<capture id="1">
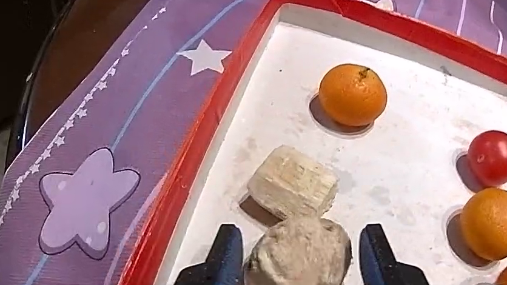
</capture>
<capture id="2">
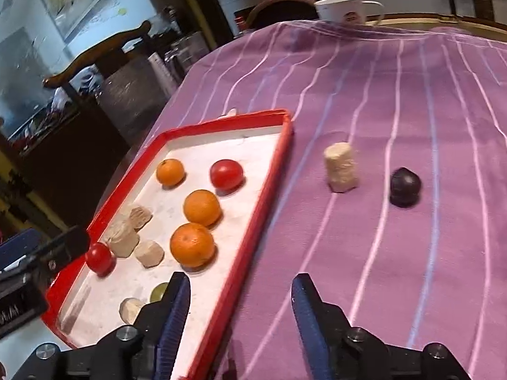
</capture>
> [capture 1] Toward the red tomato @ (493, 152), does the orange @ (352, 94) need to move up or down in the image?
down
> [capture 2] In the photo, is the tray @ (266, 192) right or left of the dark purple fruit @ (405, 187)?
left
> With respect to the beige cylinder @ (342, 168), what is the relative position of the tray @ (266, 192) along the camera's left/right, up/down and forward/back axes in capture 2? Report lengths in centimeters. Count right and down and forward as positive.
(-6.0, 2.0, 1.0)
